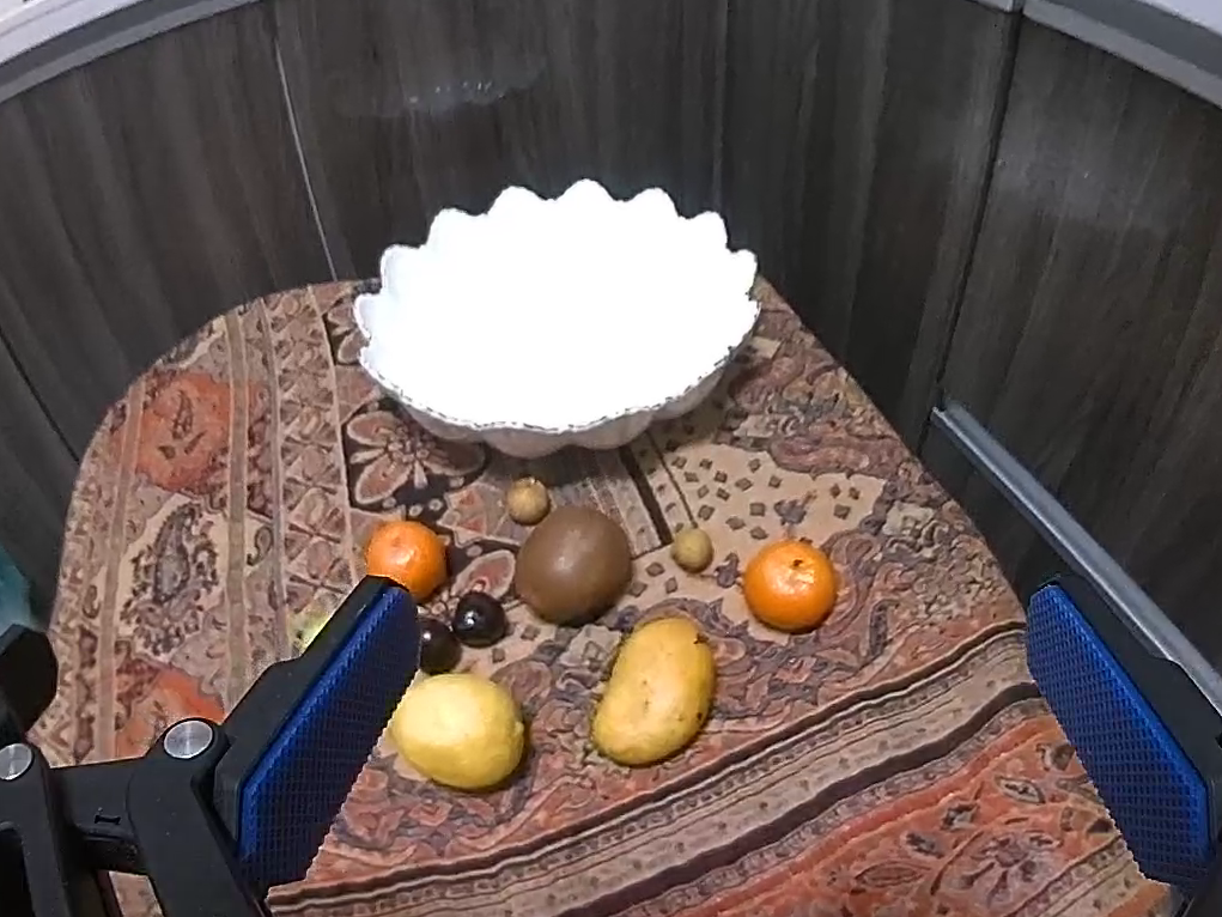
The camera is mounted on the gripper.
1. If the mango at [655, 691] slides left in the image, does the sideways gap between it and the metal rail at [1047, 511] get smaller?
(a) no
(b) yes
a
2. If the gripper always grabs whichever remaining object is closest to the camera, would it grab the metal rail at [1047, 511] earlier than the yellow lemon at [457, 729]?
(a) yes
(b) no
b
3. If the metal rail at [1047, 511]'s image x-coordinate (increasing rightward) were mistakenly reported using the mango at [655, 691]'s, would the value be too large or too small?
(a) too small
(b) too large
a
